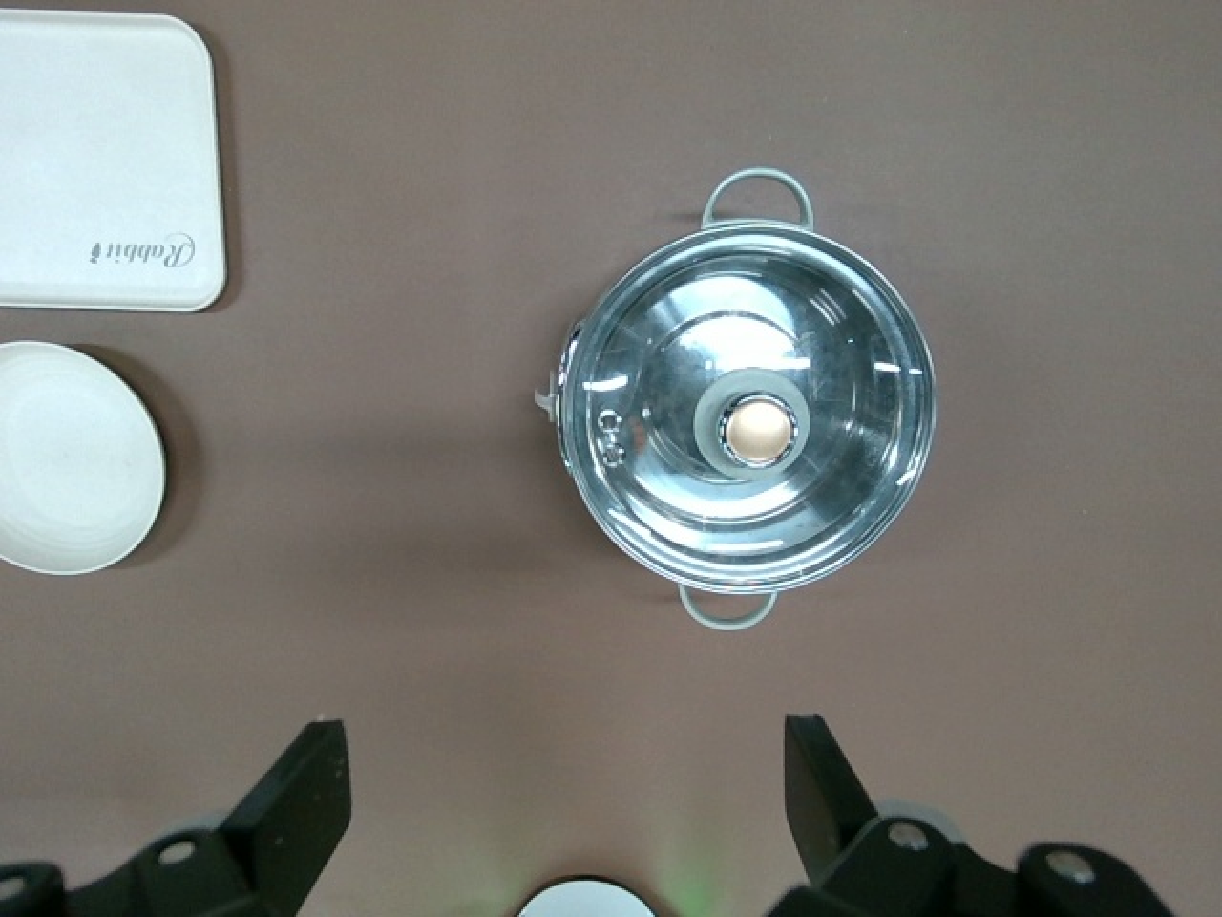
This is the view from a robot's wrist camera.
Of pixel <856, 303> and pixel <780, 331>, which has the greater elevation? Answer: pixel <856, 303>
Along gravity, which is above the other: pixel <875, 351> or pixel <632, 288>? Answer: pixel <632, 288>
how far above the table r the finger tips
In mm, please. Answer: 461 mm
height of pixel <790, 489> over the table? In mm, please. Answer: 65 mm
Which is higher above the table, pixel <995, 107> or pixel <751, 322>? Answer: pixel <751, 322>
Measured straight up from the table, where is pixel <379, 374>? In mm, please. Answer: 0 mm
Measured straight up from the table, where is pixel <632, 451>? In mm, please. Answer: 88 mm
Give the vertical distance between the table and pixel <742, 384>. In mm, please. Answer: 156 mm
